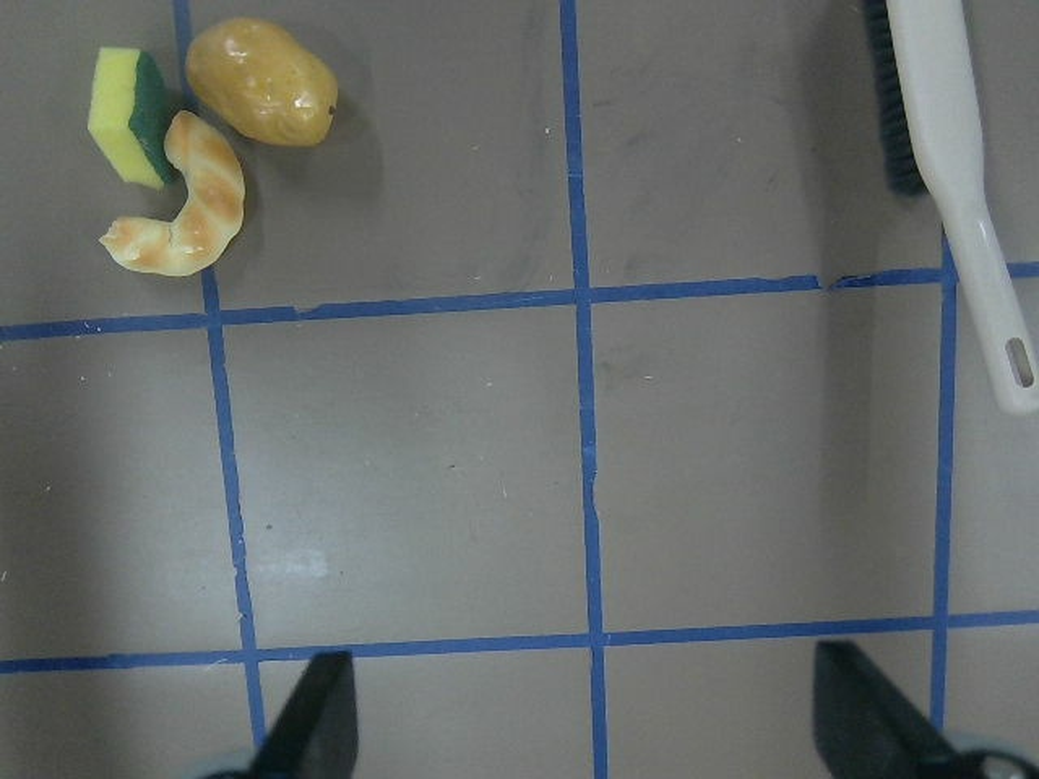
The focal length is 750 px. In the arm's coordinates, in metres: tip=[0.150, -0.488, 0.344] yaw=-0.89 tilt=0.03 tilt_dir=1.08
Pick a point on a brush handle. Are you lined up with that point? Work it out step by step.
Brush handle: pixel (929, 31)
Spot straight below the gripper: (551, 437)
Error right in the image ≈ 0.215 m
Error up in the image ≈ 0.232 m
Image right, in the arm's axes = (cos(yaw), sin(yaw)) = (cos(-0.89), sin(-0.89)) = (0.629, -0.777)
Image up, in the arm's axes = (-sin(yaw), cos(yaw)) = (0.777, 0.629)
Move = error right * image right + error up * image up = 0.215 * (0.629, -0.777) + 0.232 * (0.777, 0.629) = (0.315, -0.021) m
Target = tip + move = (0.150, -0.488) + (0.315, -0.021) = (0.465, -0.509) m
Length of the move = sqrt(0.315^2 + (-0.021)^2) = 0.316 m
Lined up (within 0.02 m)? 0.316 >= 0.02, so no
